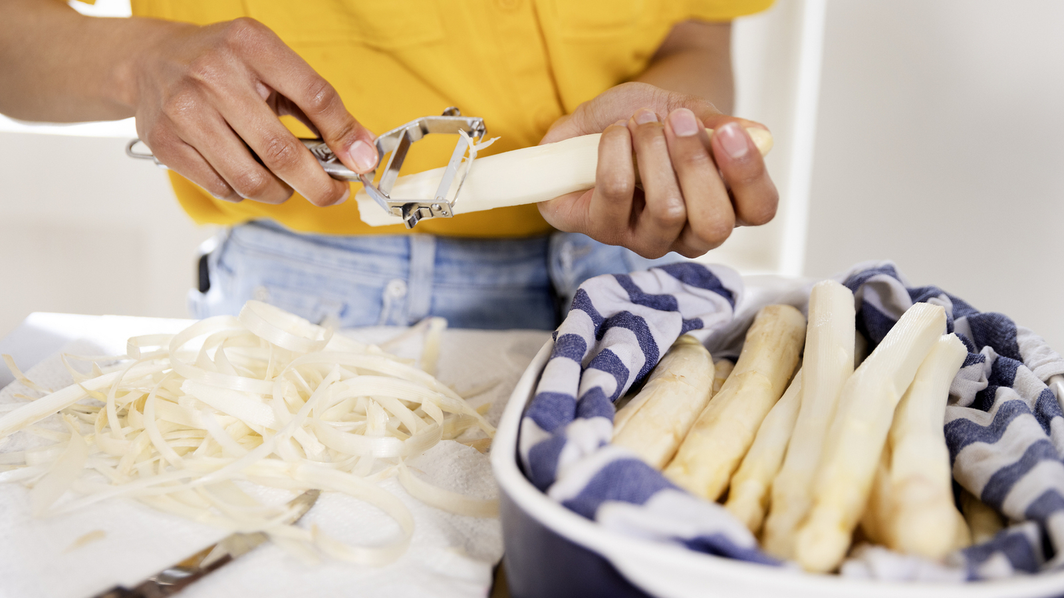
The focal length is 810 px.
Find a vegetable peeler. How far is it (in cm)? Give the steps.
Pixel: (394, 164)
Edges: (129, 155), (473, 155)
Size in the image = 473 - 129 = 344 px
Physical size ≈ 15.0 cm
Depth = focal length * physical size / size in the image = 810 * 15.0 / 344 = 35.3 cm
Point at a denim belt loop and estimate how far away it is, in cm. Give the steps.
Pixel: (420, 277)
Edges: (416, 321), (425, 234)
Size in the image = sqrt((425 - 416)^2 + (321 - 234)^2) = 87 px
Physical size ≈ 5.4 cm
Depth = focal length * physical size / size in the image = 810 * 5.4 / 87 = 50.3 cm
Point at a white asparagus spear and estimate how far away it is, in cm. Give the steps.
Pixel: (514, 178)
Edges: (361, 206), (769, 133)
Size in the image = sqrt((769 - 361)^2 + (206 - 133)^2) = 414 px
Physical size ≈ 17.6 cm
Depth = focal length * physical size / size in the image = 810 * 17.6 / 414 = 34.4 cm
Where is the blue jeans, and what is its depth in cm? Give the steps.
Pixel: (405, 276)
Edges: (210, 276), (678, 258)
Size in the image = sqrt((678 - 210)^2 + (276 - 258)^2) = 468 px
Physical size ≈ 29.3 cm
Depth = focal length * physical size / size in the image = 810 * 29.3 / 468 = 50.7 cm
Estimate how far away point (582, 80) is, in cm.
47.6
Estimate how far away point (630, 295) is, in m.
0.338
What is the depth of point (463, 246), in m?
0.509
